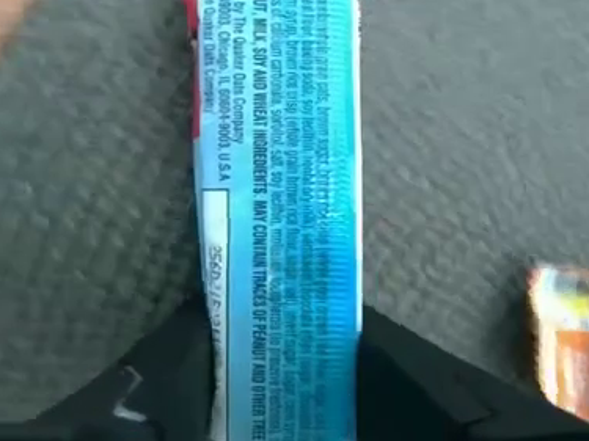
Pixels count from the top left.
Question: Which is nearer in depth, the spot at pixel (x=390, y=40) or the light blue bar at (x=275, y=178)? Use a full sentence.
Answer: Checking the spot at pixel (x=390, y=40) against the light blue bar at (x=275, y=178), the one with less depth is the light blue bar at (x=275, y=178).

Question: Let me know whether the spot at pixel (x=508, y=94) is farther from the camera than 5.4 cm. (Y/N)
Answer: Y

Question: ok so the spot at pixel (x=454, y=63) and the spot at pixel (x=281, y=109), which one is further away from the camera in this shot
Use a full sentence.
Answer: As for the spot at pixel (x=454, y=63) and the spot at pixel (x=281, y=109), the farther away is the spot at pixel (x=454, y=63).

